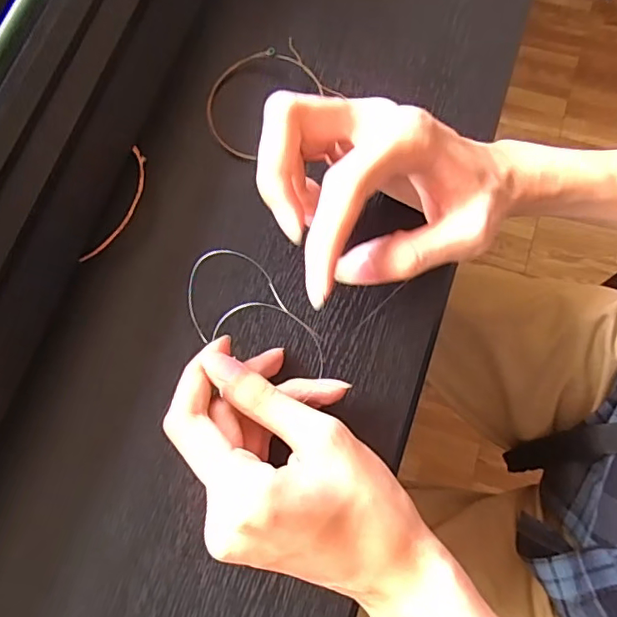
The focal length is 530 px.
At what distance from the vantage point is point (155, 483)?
0.876 ft

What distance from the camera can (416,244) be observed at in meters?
0.225

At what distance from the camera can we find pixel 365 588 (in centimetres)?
22.7

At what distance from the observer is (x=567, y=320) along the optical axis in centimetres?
44.7

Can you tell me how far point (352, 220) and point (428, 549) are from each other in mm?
144

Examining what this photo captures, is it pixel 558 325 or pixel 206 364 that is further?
pixel 558 325

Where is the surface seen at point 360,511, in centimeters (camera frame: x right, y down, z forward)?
(2.1, 8.3, 21.9)

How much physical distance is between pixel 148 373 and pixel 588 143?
1.140m

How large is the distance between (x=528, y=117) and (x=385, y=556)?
113.1cm

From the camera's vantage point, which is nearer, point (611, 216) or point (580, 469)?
point (611, 216)

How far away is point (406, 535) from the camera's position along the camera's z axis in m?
0.225

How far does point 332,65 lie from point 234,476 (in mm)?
250

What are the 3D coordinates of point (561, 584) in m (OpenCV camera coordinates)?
(0.178, 0.194, 0.374)

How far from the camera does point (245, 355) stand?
0.287 meters

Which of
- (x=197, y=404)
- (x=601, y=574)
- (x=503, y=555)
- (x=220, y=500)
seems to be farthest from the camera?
(x=503, y=555)

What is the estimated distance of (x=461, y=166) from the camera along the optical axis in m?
0.237

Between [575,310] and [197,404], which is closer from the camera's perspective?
[197,404]

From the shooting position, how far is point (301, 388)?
26.1 cm

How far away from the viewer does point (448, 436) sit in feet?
3.226

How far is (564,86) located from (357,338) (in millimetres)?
1144

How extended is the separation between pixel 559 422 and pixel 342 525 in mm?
330

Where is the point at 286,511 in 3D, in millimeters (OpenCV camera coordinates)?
(-8, 78, 205)

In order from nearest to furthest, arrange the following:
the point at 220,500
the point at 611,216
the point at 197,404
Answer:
the point at 220,500 < the point at 197,404 < the point at 611,216
